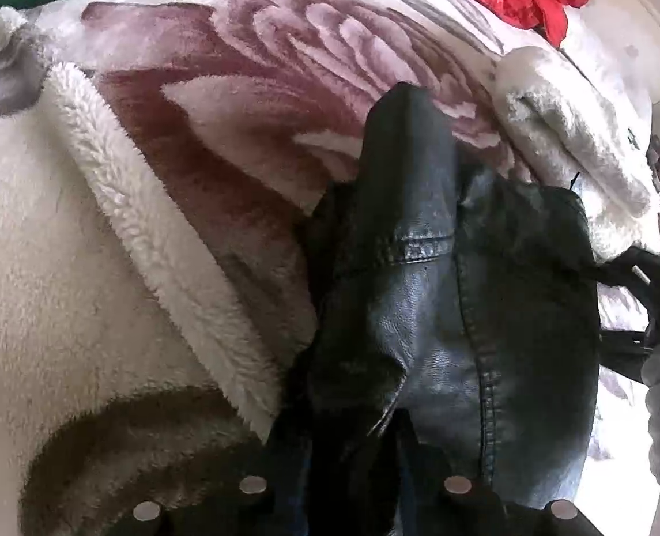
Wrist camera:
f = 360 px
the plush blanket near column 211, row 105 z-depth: 193 millimetres
